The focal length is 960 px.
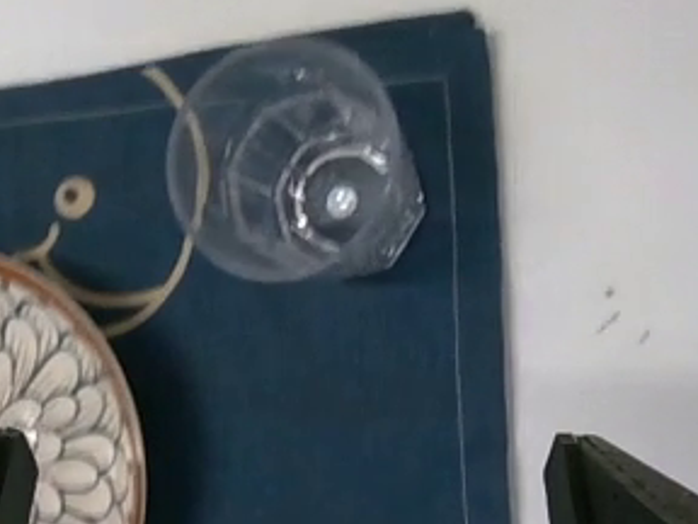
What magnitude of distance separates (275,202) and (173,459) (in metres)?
0.123

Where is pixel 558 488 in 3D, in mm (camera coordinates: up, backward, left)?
(-36, -150, -33)

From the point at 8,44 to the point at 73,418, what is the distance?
0.185m

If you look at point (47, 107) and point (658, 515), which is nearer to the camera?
point (658, 515)

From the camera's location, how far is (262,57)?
367 millimetres

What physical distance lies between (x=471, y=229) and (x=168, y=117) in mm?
148

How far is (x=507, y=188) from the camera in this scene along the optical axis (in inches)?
15.43

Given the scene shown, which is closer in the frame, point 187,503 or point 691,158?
point 691,158

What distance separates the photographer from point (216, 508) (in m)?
0.408

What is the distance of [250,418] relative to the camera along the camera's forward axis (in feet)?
1.340

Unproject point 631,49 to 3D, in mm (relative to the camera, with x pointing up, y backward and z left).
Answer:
(83, -385, -111)

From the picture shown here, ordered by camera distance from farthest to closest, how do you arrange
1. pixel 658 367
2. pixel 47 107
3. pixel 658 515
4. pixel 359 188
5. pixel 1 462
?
pixel 47 107 > pixel 359 188 > pixel 658 367 > pixel 1 462 > pixel 658 515

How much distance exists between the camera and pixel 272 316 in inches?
16.19

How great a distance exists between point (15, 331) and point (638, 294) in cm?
27.3

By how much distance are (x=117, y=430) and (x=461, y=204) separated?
17.5cm

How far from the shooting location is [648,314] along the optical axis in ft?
1.219

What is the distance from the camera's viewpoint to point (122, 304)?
43.2 centimetres

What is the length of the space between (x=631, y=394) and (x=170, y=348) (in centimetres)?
19.7

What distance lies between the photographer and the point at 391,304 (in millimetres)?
398

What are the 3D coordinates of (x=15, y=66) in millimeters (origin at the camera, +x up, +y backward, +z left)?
(94, -461, 161)

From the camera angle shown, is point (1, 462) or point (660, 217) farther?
point (660, 217)

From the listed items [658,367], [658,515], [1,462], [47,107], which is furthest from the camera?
[47,107]

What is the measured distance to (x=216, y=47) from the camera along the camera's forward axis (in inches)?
17.06
